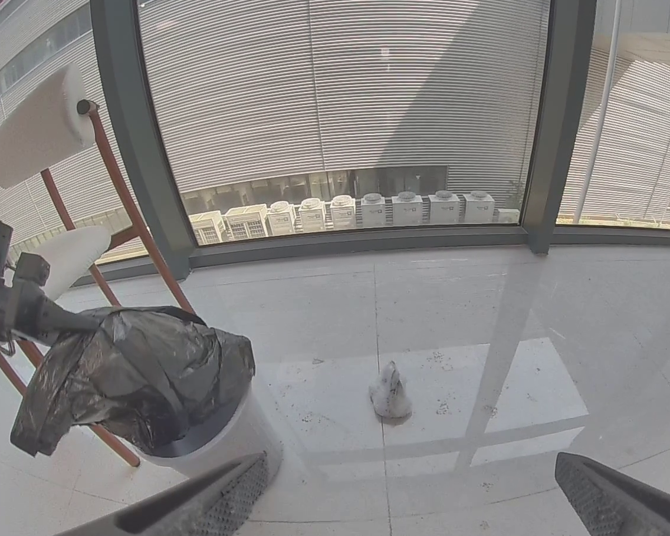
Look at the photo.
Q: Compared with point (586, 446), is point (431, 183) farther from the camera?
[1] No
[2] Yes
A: 2
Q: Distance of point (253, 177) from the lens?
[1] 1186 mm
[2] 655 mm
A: 1
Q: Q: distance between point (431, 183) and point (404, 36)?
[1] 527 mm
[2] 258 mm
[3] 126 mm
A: 1
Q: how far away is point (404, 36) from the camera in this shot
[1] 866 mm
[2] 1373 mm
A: 1
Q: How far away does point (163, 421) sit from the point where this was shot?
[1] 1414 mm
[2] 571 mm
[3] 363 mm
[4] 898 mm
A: 3
